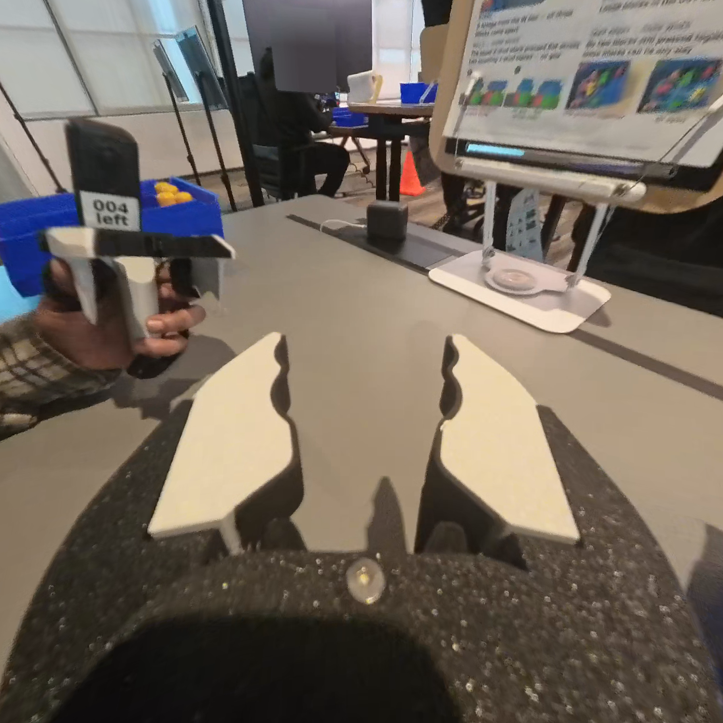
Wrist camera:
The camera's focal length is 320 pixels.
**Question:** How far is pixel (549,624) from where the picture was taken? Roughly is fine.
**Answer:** roughly 4 cm

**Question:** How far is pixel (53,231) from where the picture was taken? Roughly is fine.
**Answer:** roughly 19 cm

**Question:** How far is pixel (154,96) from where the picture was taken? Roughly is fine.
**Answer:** roughly 396 cm

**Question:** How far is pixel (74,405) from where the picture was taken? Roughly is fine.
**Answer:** roughly 32 cm

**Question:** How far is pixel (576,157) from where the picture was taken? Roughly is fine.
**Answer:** roughly 33 cm

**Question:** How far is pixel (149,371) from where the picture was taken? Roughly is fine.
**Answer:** roughly 29 cm

